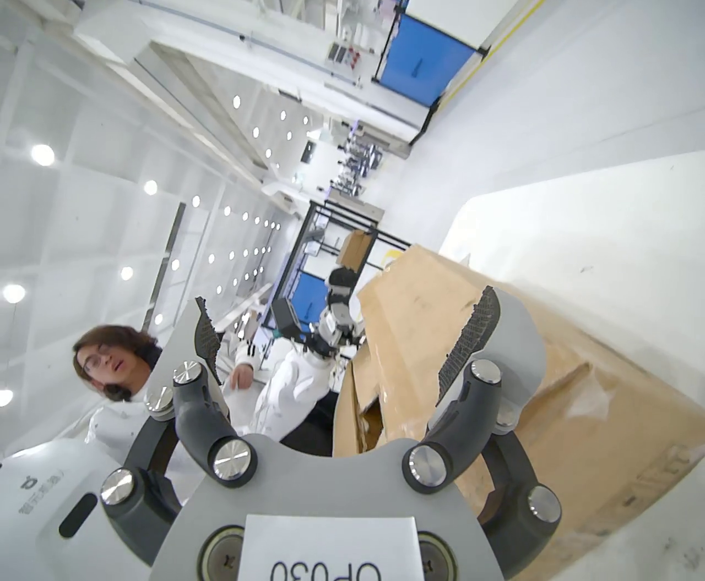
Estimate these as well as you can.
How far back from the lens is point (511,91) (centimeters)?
I'd estimate 181.7 cm.
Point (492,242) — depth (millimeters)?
477 mm or so.
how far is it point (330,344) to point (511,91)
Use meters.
Approximately 2.443 m.
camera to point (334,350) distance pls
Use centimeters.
Around 47.2 cm.
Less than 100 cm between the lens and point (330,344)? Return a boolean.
True
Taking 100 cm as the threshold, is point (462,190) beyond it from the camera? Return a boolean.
True
